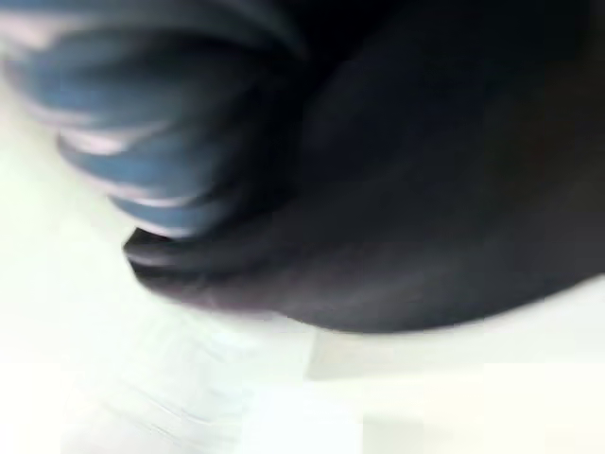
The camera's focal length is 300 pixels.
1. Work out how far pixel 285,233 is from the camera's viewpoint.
approx. 72 mm
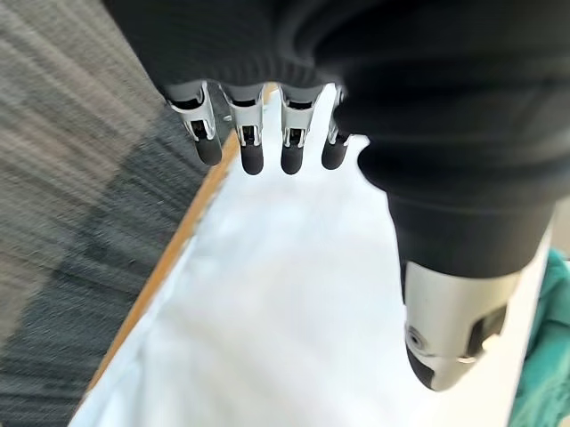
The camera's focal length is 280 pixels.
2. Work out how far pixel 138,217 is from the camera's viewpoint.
approx. 596 mm
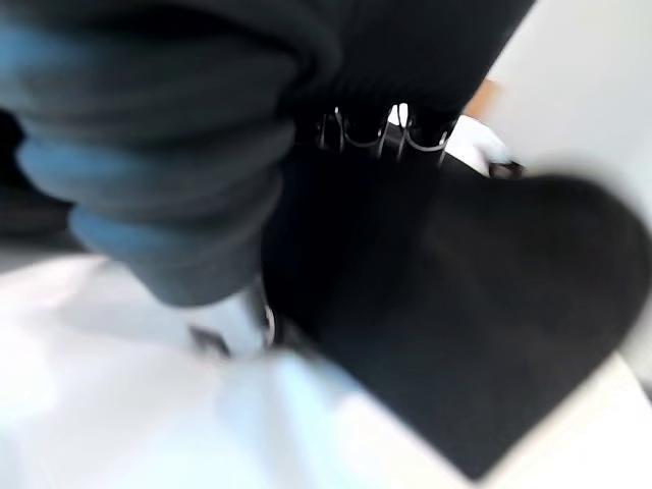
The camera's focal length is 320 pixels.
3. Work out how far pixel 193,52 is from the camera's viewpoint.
approx. 79 mm
